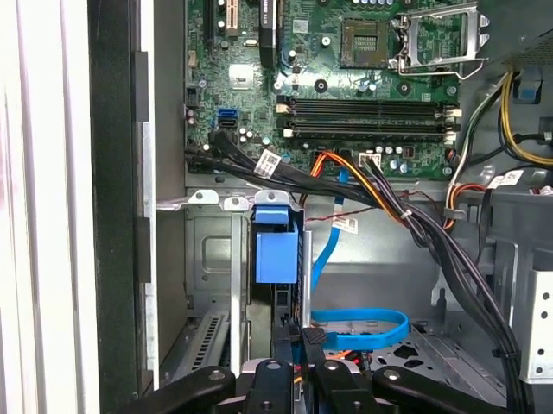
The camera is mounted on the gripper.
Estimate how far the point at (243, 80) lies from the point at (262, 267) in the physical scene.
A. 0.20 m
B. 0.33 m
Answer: A
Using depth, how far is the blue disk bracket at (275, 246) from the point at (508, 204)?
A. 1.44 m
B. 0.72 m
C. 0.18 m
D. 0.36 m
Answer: C
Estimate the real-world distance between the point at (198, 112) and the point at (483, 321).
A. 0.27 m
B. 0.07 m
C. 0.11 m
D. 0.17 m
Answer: A
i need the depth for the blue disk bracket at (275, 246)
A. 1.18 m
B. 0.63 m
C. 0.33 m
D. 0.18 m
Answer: D
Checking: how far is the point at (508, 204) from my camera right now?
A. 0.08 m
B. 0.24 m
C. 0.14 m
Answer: B
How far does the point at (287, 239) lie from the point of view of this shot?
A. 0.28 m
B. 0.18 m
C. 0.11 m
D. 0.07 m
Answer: B
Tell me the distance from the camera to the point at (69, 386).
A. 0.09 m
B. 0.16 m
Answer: B
